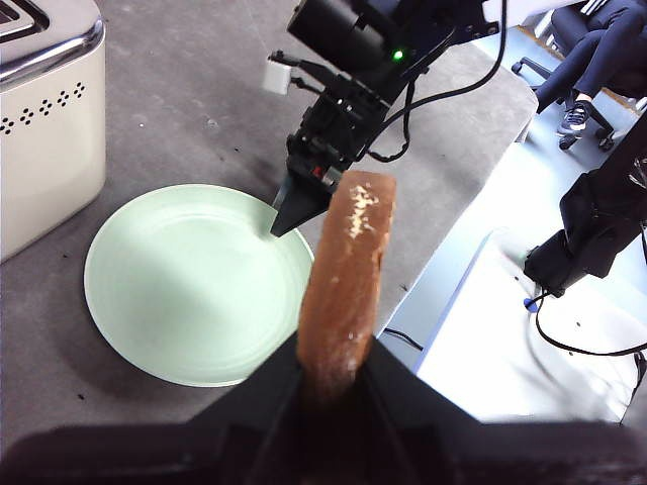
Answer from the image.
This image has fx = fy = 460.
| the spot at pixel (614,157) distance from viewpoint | 18.7in. |
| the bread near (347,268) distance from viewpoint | 3.8in. |
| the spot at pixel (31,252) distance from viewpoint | 15.1in. |
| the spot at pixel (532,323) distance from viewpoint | 21.2in. |
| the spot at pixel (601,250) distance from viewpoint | 19.6in. |
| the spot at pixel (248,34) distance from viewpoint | 26.0in. |
